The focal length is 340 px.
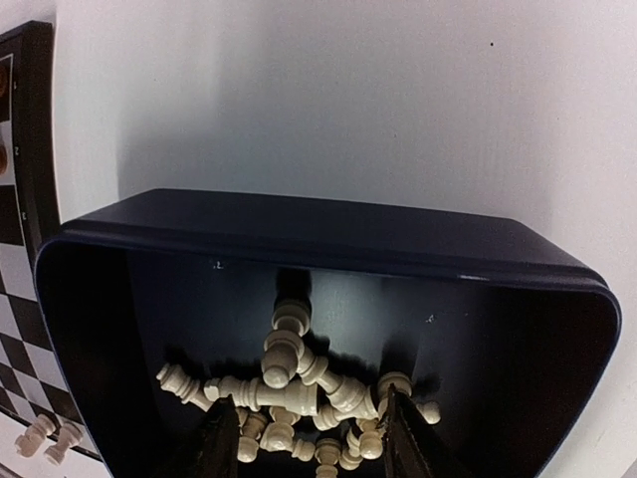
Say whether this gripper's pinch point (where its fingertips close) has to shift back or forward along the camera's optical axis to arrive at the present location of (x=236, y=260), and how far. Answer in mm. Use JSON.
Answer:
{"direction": "back", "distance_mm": 18}

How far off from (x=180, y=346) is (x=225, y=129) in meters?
0.103

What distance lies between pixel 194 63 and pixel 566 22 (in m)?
0.153

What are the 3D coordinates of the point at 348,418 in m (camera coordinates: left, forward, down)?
(-0.019, 0.158, 0.091)

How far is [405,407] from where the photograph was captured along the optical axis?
0.081 m

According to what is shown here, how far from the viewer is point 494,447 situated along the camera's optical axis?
12.8 centimetres

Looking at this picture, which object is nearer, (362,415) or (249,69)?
(249,69)

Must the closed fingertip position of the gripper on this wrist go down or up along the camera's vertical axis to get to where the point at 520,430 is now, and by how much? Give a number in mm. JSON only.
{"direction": "down", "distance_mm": 29}

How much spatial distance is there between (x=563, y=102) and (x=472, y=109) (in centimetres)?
4.3

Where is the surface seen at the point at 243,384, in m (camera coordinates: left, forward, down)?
(0.031, 0.146, 0.067)

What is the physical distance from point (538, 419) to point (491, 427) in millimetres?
46

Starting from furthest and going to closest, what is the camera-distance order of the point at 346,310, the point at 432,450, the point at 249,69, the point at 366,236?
the point at 346,310 → the point at 249,69 → the point at 366,236 → the point at 432,450

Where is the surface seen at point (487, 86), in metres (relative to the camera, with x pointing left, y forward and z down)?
(-0.066, 0.108, -0.057)

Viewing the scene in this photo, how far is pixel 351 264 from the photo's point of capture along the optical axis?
0.072 meters

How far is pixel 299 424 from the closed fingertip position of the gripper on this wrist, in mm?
82

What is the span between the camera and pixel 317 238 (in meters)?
0.080

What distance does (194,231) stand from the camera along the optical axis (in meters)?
0.079

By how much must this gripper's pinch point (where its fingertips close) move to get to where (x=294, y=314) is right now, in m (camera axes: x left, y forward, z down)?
(0.006, 0.038, -0.023)

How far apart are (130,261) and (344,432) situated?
13.7cm

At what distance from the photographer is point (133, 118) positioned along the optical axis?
0.123 m

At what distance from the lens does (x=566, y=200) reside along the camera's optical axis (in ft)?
0.383

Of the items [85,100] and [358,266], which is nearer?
[358,266]

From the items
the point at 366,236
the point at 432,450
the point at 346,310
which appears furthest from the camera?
the point at 346,310

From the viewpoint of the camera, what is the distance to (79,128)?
0.413 feet

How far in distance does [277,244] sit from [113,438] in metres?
0.132

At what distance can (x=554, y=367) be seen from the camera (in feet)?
0.322

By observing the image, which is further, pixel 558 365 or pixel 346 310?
pixel 346 310
